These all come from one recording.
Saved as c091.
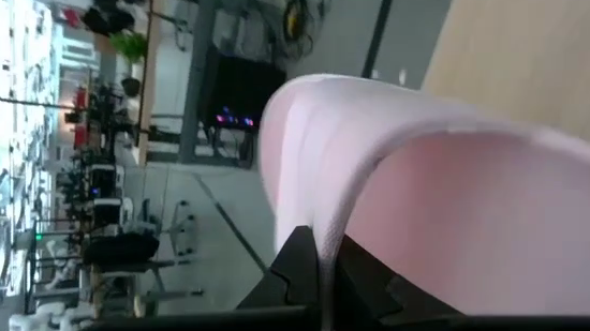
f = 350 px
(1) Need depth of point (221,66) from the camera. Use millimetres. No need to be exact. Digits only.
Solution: 2170
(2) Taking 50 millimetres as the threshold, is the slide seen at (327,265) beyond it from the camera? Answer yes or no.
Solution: Yes
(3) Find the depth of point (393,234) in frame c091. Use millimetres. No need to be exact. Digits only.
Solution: 159
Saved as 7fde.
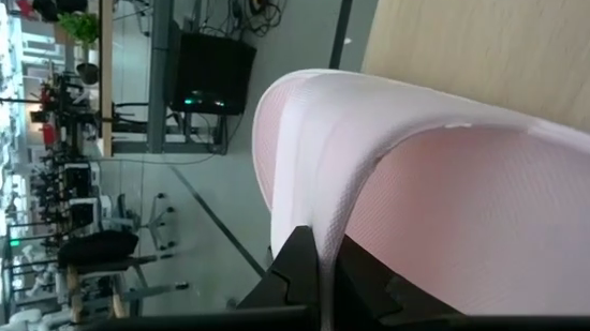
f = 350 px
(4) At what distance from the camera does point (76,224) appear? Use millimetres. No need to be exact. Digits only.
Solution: 4161
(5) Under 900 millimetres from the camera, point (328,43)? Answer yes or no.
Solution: No
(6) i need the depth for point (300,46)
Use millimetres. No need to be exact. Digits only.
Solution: 1840
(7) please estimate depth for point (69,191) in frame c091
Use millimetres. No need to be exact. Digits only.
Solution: 4121
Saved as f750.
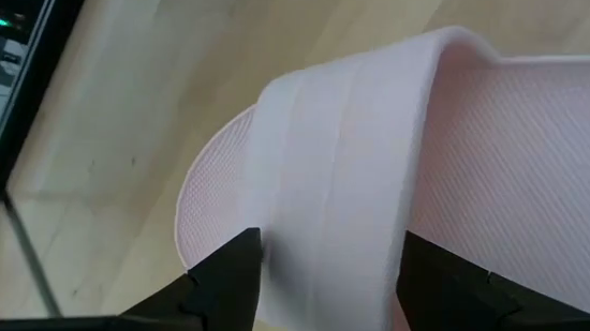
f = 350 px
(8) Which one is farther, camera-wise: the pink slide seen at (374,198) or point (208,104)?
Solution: point (208,104)
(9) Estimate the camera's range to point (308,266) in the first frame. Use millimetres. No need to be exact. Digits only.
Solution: 76
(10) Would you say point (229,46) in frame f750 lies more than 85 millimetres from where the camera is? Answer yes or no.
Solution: Yes
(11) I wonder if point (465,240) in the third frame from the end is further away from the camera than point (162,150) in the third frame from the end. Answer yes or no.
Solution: No
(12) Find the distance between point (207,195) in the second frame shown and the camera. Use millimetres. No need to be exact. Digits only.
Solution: 2927
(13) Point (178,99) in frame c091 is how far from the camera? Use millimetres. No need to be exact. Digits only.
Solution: 3557
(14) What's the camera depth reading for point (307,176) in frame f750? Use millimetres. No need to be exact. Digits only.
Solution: 105
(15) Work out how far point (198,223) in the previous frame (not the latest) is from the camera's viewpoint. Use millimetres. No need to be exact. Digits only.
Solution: 3070
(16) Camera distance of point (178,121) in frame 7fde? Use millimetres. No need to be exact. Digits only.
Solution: 2618
